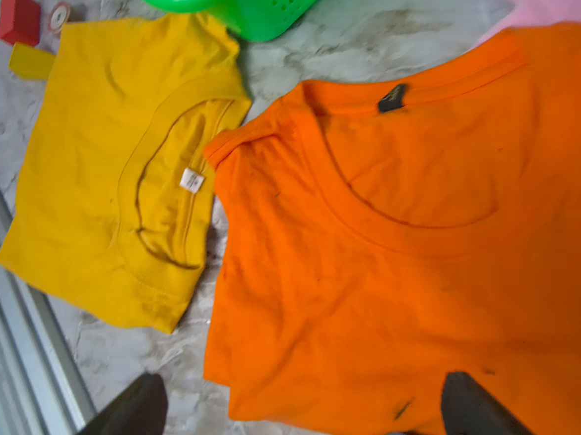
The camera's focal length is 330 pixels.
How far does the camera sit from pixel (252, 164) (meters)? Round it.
0.24 m.
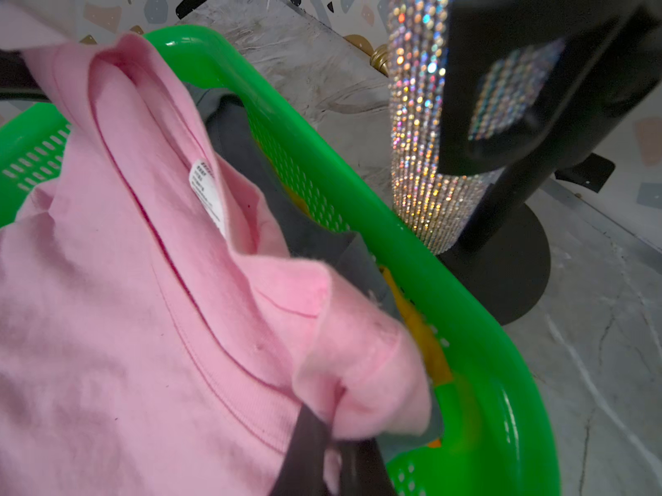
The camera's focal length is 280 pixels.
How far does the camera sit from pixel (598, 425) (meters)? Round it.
0.17 m.
